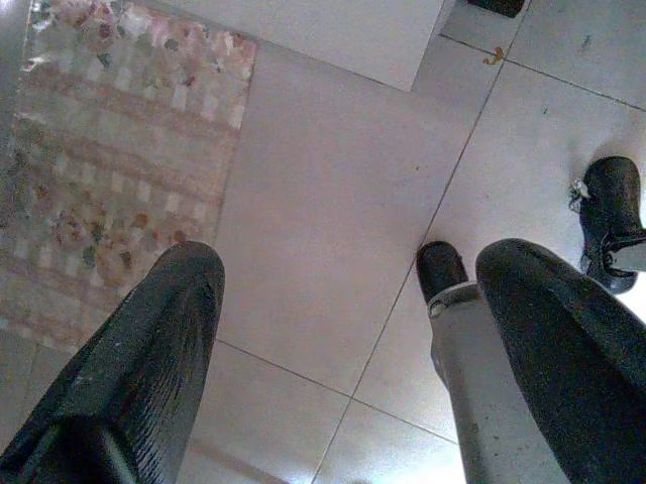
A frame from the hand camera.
### Camera-to-pixel <324, 373> range, in millimetres? Just the number.
692

### What's the camera depth reading for pixel <168, 436>, in millimetres? Just the number.
69

### depth from camera for pixel <420, 94>
Measure in millimetres. Just the number.
592

### Between pixel <324, 373> and pixel <303, 329>, how far is it, in millimetres? Just the number.
85

### Pixel <606, 205> or pixel <303, 329>, which one's closer?
pixel <606, 205>

### What is the direct line distance between pixel <420, 94> and pixel <606, 205>, in millimetres? Just the number.
298

